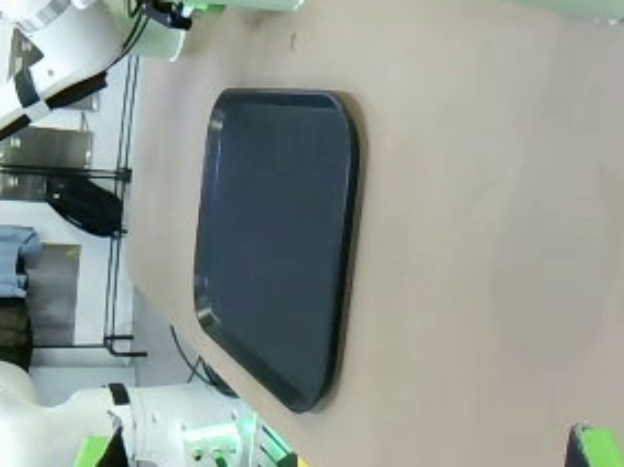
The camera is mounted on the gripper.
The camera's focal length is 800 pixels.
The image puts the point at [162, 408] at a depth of 1127 millimetres.
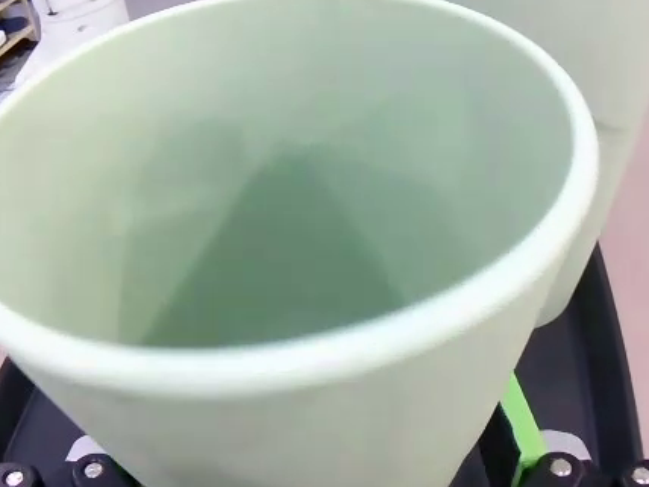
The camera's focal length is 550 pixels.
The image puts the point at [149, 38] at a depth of 93 millimetres.
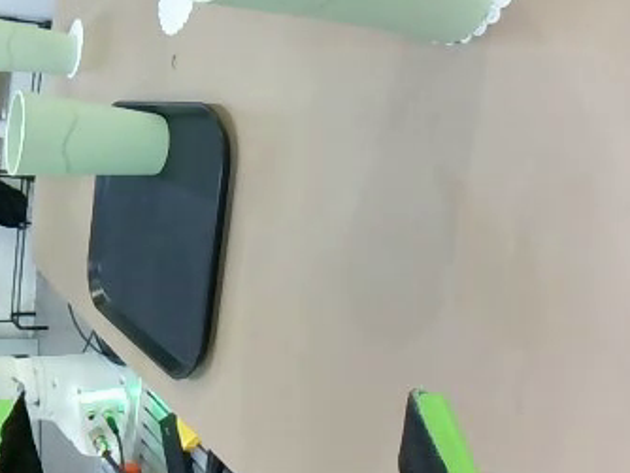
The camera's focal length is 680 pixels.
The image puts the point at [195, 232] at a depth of 632 millimetres.
